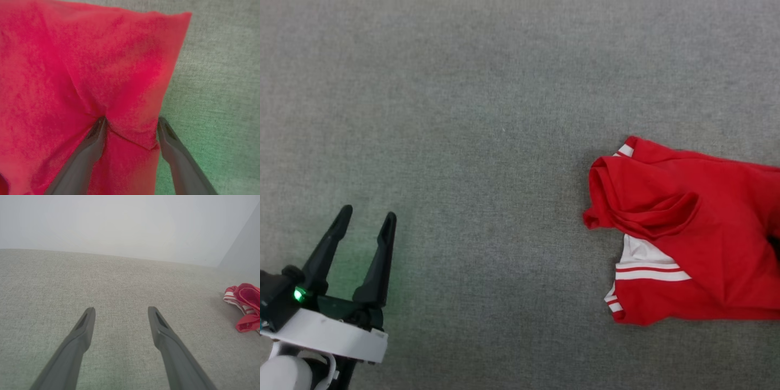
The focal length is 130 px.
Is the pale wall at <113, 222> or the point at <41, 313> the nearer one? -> point at <41, 313>
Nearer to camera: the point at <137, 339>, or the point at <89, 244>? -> point at <137, 339>
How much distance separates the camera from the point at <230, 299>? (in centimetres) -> 26.5
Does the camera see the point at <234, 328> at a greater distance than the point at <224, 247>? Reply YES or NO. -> NO
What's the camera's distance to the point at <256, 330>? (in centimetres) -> 22.6
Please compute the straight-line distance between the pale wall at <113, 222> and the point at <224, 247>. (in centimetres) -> 56.4
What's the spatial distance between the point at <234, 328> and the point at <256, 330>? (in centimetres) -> 4.5
